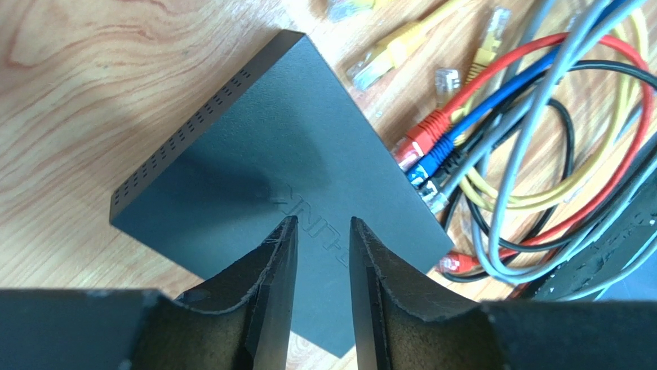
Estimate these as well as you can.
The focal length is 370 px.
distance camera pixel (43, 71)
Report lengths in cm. 12.3 cm or so.
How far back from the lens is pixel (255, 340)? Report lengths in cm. It's about 6.0 cm away.
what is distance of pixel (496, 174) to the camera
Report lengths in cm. The camera is 26.2 cm from pixel (496, 174).
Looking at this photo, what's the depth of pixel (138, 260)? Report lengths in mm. Somewhere near 166 mm.
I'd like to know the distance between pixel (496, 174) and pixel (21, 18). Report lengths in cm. Somewhere around 26.8 cm.
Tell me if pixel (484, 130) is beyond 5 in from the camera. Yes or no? Yes.
